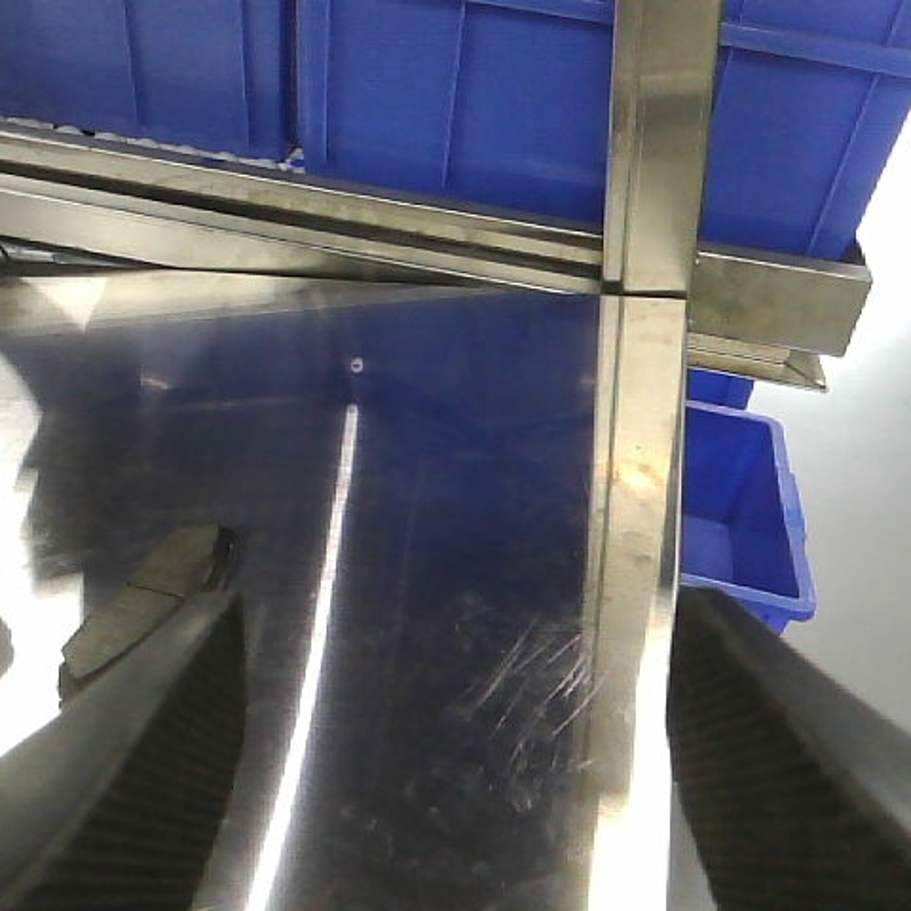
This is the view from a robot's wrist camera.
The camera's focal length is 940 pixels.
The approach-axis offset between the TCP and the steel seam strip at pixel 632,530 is 31.6cm.
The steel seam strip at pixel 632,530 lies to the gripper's right.
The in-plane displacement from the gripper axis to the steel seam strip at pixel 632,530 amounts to 9.2cm right and 14.7cm down.
